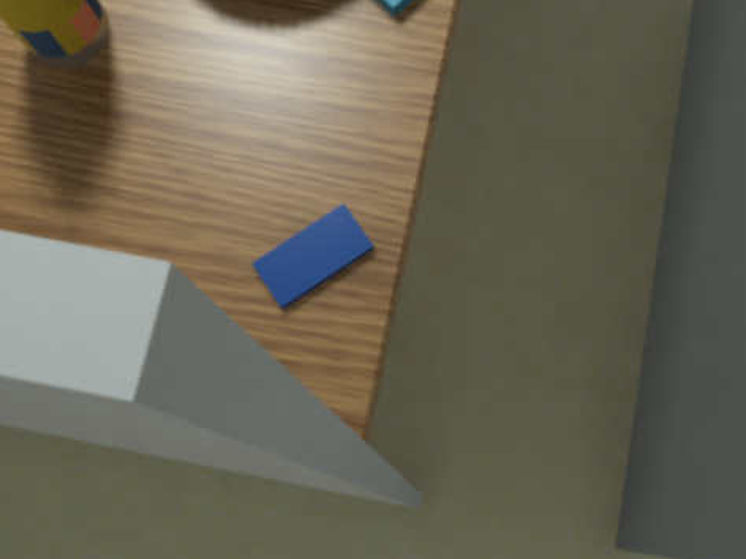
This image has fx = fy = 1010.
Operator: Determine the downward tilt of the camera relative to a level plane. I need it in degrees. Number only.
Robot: 76
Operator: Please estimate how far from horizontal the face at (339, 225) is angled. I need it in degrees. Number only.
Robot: 0
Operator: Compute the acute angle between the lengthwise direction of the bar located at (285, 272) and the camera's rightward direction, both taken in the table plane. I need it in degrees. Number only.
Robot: 34
